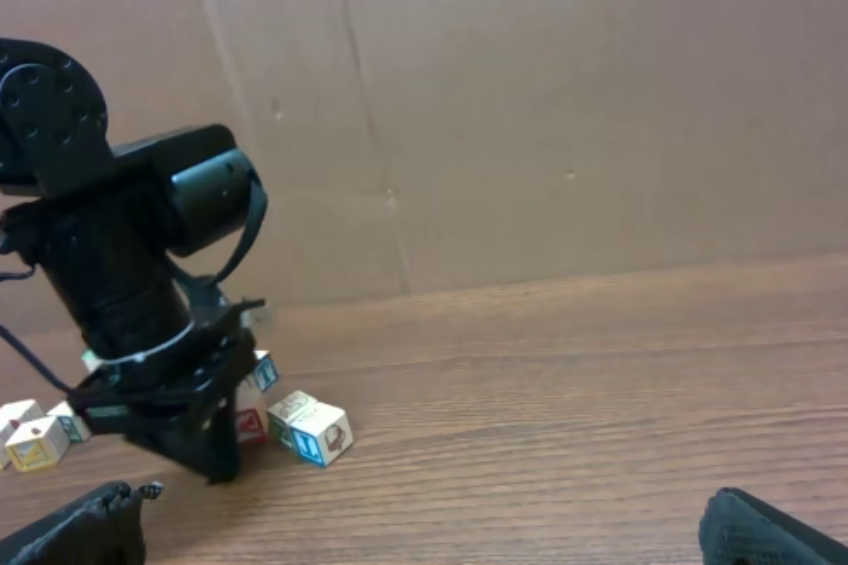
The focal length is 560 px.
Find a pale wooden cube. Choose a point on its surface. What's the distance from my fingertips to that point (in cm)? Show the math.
Where the fingertips would meet: at (434, 514), depth ≈ 9.5 cm
Pale wooden cube: at (38, 439), depth ≈ 45.4 cm
Forward = object depth - fingertip depth = 45.4 - 9.5 = 35.9 cm
Right of the fingertips ≈ -32.4 cm
Down from the fingertips ≈ 7.2 cm
Straight-line distance = √(forward² + right² + down²) = √(35.9² + (-32.4)² + 7.2²) = 48.9 cm
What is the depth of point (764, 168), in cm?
54.0
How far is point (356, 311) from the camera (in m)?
0.64
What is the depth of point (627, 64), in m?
0.52
